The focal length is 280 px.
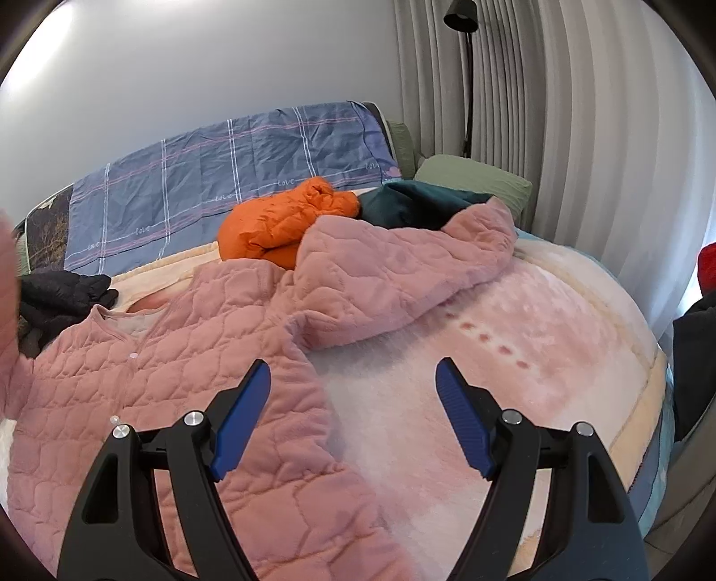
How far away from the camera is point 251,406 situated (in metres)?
0.091

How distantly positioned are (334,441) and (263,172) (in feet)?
3.387

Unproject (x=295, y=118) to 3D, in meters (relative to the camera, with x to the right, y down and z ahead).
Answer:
(-0.254, -0.756, 1.008)

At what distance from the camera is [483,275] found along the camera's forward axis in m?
0.310

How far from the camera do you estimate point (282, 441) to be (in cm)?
16.2

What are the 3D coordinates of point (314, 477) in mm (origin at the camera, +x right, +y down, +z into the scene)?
(-24, 115, 143)

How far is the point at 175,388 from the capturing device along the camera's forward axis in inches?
8.30

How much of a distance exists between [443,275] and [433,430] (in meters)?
0.159

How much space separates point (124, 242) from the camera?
0.799 m

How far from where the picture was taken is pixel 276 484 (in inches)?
5.50

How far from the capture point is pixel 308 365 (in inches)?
8.24

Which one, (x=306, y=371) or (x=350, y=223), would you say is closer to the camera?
(x=306, y=371)

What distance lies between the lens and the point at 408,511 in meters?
0.139

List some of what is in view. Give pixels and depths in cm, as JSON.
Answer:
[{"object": "bed", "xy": [537, 335], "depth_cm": 23.4}, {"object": "curtain", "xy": [560, 134], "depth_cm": 64.5}]

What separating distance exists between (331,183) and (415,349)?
936 mm

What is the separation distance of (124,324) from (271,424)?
32.5 centimetres

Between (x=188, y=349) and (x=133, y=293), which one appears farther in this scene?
(x=133, y=293)

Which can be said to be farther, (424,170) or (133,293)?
(424,170)
